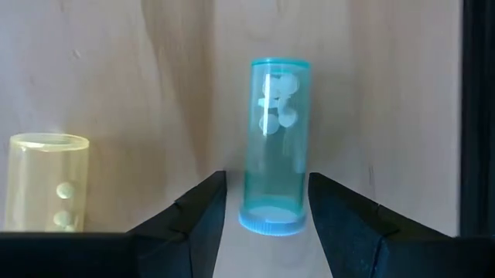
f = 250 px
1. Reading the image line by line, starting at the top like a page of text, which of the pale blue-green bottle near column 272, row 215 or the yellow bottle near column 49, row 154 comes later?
The pale blue-green bottle
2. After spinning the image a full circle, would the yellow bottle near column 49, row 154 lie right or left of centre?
Left
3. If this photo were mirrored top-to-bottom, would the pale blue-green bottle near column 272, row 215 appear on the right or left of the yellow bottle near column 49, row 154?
Right
